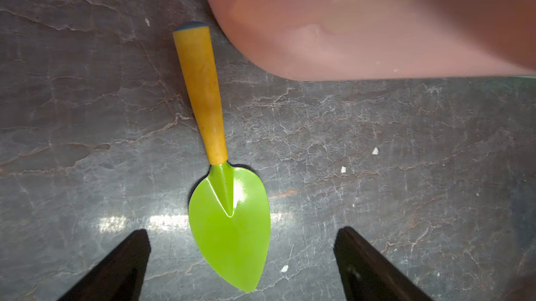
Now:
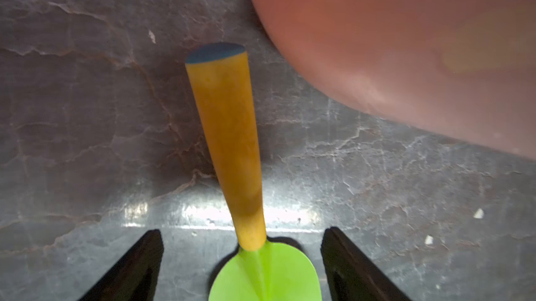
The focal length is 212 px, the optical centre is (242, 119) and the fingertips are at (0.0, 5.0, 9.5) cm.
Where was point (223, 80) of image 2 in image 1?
[196, 40]
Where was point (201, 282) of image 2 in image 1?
[183, 198]
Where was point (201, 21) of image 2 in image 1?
[180, 13]
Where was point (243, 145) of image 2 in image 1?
[209, 83]
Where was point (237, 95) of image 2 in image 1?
[204, 49]
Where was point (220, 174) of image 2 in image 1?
[194, 104]
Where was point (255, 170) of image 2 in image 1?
[217, 102]
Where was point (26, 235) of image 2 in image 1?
[54, 159]
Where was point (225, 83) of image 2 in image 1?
[197, 42]
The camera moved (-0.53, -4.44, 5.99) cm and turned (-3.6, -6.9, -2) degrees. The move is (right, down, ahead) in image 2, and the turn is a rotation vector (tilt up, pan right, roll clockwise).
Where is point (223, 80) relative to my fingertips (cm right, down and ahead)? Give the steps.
In image 1: (196, 40)
Lens distortion: small, but non-square pixels can throw off triangulation
Estimated depth ≈ 7.8 cm
Right of the camera = (x - centre x) × depth / focal length = (223 - 242) × 7.8 / 212 = -0.7 cm
Down from the camera = (y - centre y) × depth / focal length = (80 - 119) × 7.8 / 212 = -1.4 cm
From the fingertips = (right, down, depth) - fingertips = (-0.7, -1.4, 7.8) - (0.0, 5.0, 9.5) = (-0.7, -6.4, -1.7) cm
Between the fingers? no
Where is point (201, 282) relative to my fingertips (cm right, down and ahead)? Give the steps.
In image 1: (183, 198)
Lens distortion: small
With the camera's turn undone = (183, 198) rotated by (3.6, 6.9, 2) degrees = (208, 180)
Shift in y = 180 - 282 = -102 px
Pixels from centre = 180 - 119 = 61 px
Depth = (focal length × move down - pixels from centre × move ahead) / shift = (212 × (-4.44) - 61 × 5.99) / (-102) = (-941.28 - 365.39) / (-102) = -1306.67 / (-102) = 12.8 cm
Right of the camera ≈ -2.4 cm
Down from the camera ≈ 9.3 cm
From the fingertips = (right, down, depth) - fingertips = (-2.4, 9.3, 12.8) - (0.0, 5.0, 9.5) = (-2.4, 4.3, 3.3) cm
Between the fingers? no
